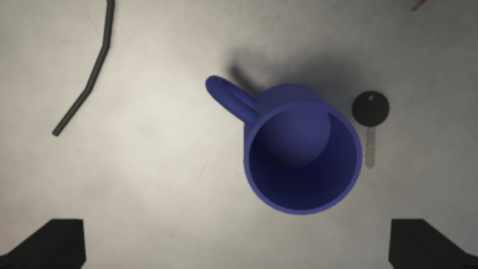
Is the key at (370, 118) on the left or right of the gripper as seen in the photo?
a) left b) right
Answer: b
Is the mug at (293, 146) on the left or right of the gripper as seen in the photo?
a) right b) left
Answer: a
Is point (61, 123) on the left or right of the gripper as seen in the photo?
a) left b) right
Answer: a
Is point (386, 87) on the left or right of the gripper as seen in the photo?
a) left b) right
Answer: b
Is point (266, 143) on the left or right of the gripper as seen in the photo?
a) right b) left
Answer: a
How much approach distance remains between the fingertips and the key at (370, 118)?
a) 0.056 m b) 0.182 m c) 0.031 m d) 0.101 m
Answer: b
